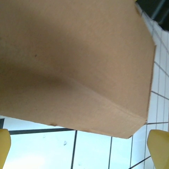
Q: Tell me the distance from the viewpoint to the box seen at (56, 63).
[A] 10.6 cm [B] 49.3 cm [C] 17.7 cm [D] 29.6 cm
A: A
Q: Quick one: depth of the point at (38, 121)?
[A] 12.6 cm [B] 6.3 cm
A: A
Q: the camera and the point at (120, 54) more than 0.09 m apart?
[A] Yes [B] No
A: A
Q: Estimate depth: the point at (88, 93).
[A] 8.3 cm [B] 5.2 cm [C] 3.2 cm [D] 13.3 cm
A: D
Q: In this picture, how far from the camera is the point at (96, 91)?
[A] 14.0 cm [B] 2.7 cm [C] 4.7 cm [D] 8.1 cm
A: A
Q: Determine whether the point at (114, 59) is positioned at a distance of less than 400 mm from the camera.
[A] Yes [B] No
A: A
